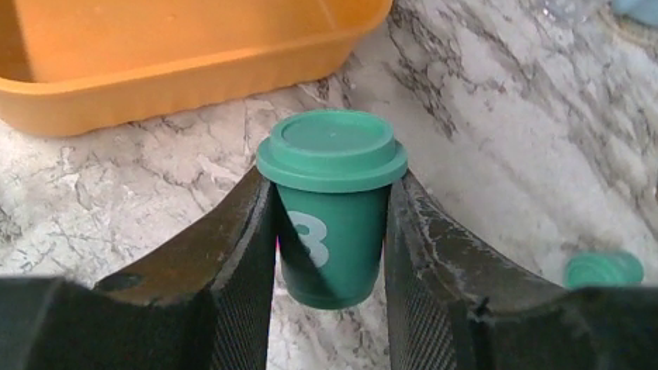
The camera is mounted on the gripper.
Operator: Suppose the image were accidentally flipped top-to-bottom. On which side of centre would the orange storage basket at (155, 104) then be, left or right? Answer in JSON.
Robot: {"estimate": "left"}
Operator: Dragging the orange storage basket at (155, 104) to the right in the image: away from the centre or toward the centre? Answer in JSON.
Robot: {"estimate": "toward the centre"}
